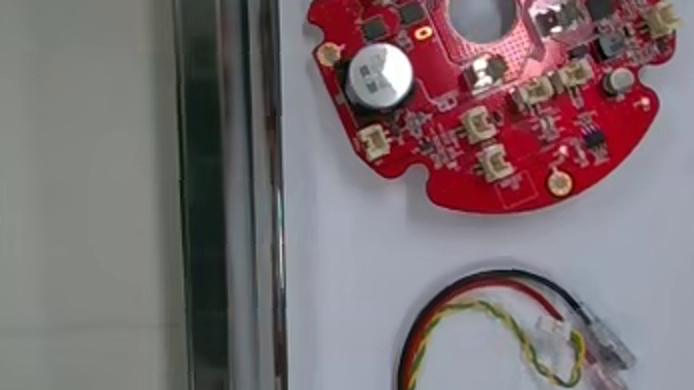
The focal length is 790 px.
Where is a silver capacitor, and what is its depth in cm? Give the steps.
Pixel: (377, 75)
Edges: (380, 43), (380, 111)
Size in pixels = 111 - 43 = 68 px
Actual size: about 1.7 cm
Depth = focal length * actual size / size in pixels = 790 * 1.7 / 68 = 19.8 cm
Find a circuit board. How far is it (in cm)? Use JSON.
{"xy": [563, 89], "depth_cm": 20.3}
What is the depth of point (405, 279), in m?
0.22
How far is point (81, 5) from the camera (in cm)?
21.4
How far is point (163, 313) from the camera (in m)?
0.22
